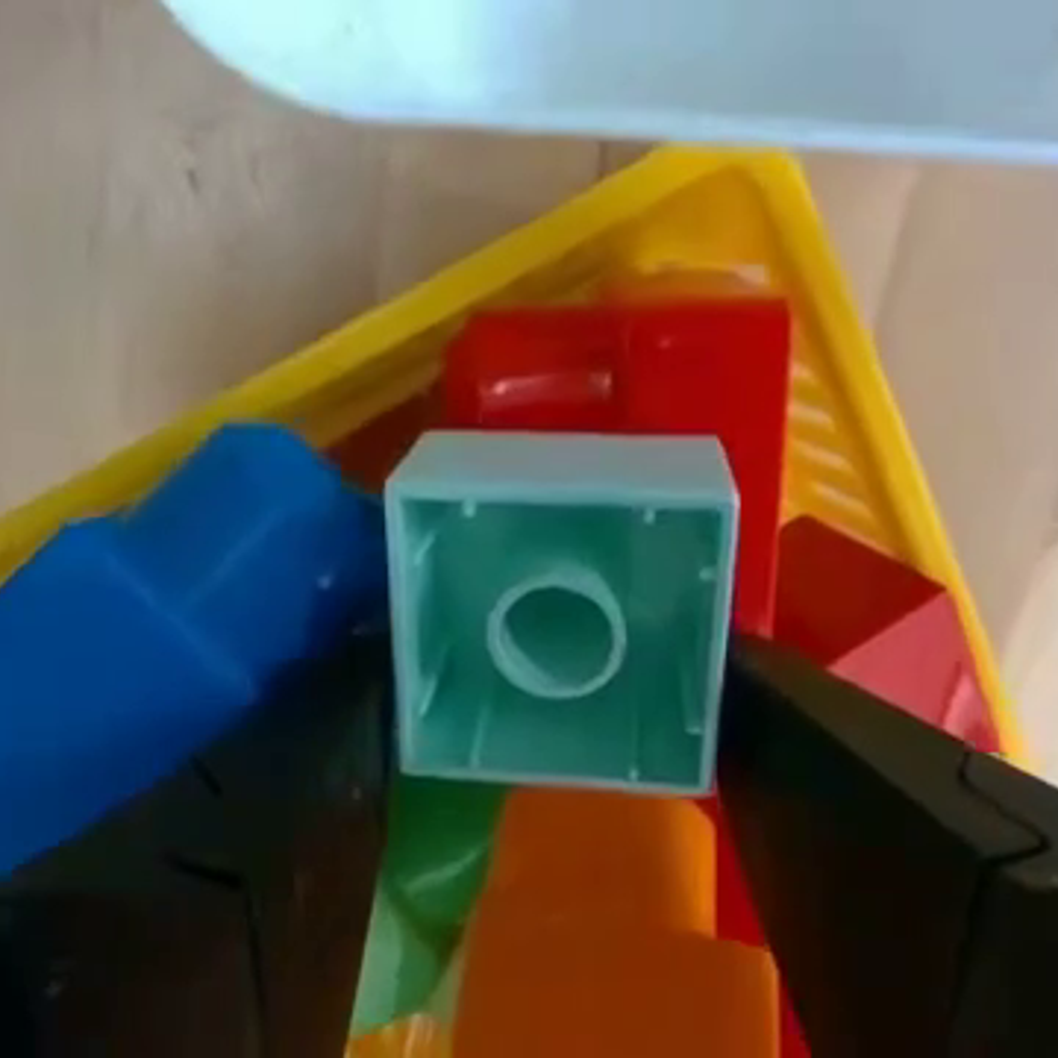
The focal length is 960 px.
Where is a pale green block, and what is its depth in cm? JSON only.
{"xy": [562, 615], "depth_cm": 9.2}
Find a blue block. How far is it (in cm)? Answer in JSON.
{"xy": [86, 692], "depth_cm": 8.8}
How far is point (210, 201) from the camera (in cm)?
15.9
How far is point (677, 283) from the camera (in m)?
0.106
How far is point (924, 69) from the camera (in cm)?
15.0
